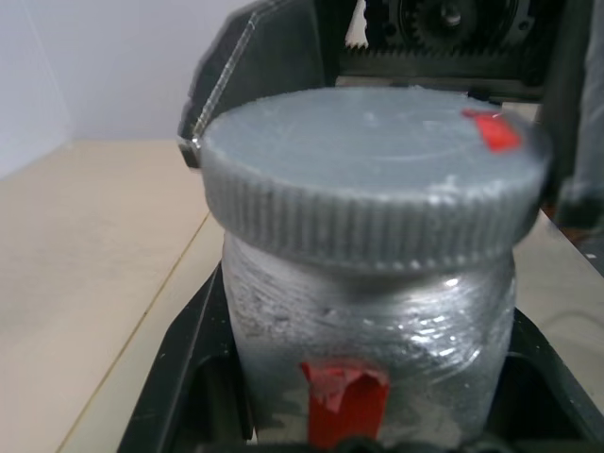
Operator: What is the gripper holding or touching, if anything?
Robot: It seems to be holding or touching the grey lid of the jar.
Operator: Point (209, 310) or point (474, 40), farther from camera?
Robot: point (474, 40)
Operator: What's the distance between point (513, 34) and the jar seen at (373, 350) (cm)?
Robot: 8.0 cm
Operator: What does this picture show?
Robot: It shows a close-up of a silvery jar with a ridged grey lid and red marks on it, with black gripper parts around it.
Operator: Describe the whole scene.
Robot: A silver-looking jar with a ridged grey screw lid fills the middle of the view, with a red mark on the lid and another on the body. Black mechanical parts, including a toothed gear, are around the top, and a dark holder or base sits around the lower part of the jar. Behind it are a pale beige surface and a plain whitish wall.
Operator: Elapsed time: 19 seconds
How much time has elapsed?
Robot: 19 seconds
Operator: depth from camera for the jar seen at (373, 350)
Report lengths in cm.
Robot: 5.3 cm
